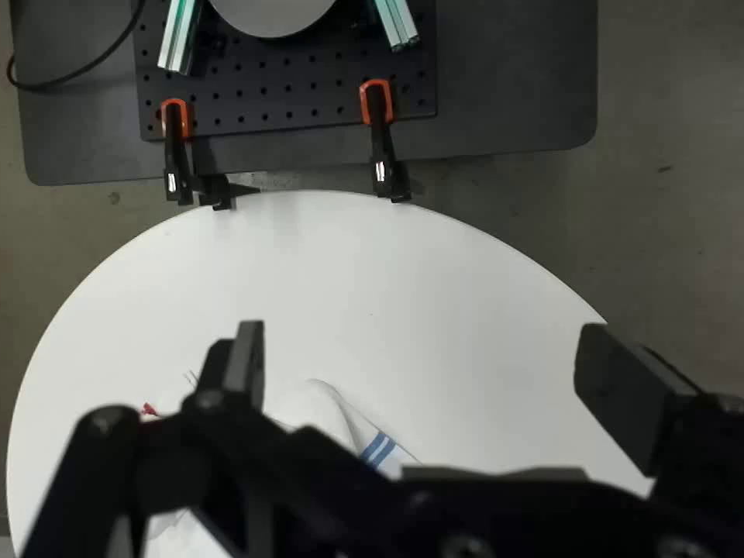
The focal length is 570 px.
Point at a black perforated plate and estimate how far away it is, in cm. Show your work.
Position in the image: (264, 86)
Opposite edges: (136, 70), (435, 65)
Size in pixels = √((435 − 136)² + (70 − 65)²) = 299 px
True size ≈ 30.3 cm
Distance = focal length × true size / size in pixels = 570 × 30.3 / 299 = 57.8 cm
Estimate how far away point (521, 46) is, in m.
0.520
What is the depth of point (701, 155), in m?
1.222
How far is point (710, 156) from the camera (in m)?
1.218
